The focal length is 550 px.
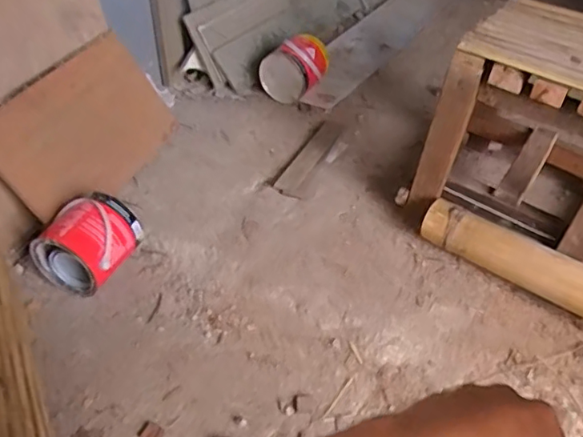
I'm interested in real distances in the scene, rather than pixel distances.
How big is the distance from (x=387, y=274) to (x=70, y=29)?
0.981 meters

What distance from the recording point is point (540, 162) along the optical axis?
1.192 m

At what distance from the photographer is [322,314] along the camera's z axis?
3.558 ft

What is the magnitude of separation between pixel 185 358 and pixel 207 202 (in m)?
0.405

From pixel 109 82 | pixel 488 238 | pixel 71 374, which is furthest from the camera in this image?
pixel 109 82

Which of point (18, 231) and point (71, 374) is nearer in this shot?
point (71, 374)

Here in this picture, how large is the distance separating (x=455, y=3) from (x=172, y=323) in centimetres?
183.6

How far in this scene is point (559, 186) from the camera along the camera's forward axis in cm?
135.6

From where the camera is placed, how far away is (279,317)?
1.092 meters

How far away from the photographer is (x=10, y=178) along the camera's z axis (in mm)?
1148

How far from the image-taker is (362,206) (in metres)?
1.298

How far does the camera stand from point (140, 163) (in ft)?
4.510

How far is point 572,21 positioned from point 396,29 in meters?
1.029

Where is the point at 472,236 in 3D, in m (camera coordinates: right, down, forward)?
(0.372, 0.037, 1.110)

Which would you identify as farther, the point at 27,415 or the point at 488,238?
the point at 488,238

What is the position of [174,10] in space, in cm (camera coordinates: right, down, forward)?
(-34.3, -61.3, 163.0)

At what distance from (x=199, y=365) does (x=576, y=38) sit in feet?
3.106

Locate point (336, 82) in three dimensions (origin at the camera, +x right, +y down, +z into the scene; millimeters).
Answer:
(145, -437, 1748)

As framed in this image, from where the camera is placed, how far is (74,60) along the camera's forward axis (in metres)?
1.323

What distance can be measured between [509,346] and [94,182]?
0.966 metres

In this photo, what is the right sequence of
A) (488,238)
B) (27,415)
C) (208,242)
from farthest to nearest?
(208,242)
(488,238)
(27,415)

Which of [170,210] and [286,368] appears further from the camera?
[170,210]

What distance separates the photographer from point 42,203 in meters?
1.223
